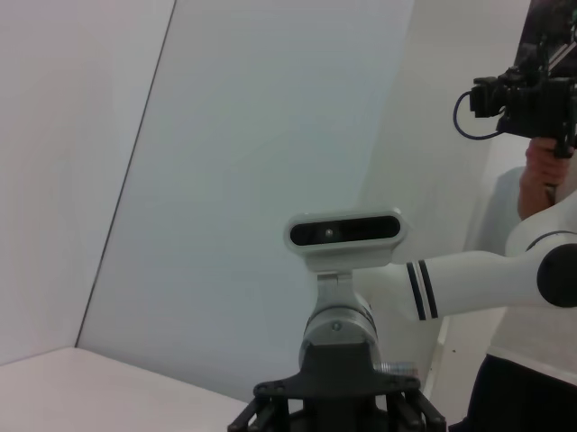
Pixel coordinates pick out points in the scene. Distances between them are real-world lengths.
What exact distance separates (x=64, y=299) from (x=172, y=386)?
0.651 feet

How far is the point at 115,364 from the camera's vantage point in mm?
797

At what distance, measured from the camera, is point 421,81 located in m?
1.196

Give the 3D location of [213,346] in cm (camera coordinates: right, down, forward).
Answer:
(-10.8, 20.1, 85.9)

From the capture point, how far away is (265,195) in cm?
85.7

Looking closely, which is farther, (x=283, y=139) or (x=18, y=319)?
(x=283, y=139)

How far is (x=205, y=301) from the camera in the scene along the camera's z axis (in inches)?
33.88

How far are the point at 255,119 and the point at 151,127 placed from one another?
0.162 m

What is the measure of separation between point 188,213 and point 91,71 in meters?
0.253

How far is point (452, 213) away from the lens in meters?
1.170

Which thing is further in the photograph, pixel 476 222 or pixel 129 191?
pixel 476 222

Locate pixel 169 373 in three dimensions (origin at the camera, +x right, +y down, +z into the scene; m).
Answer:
(-0.175, 0.241, 0.854)

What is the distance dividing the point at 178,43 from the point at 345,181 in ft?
1.117

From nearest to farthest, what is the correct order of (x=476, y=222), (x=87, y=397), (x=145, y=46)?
1. (x=87, y=397)
2. (x=145, y=46)
3. (x=476, y=222)

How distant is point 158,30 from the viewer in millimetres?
852

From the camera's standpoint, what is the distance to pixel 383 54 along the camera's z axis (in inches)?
34.24

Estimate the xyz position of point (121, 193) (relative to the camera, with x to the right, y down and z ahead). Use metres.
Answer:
(-0.250, -0.040, 0.856)

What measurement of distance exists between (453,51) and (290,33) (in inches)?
19.32

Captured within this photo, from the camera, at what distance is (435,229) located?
1163 mm

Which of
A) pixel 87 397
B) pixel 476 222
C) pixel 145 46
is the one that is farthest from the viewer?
pixel 476 222

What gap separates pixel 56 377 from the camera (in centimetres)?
68.7

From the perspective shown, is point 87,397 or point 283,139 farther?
point 283,139

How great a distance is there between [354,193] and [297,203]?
9.1 centimetres
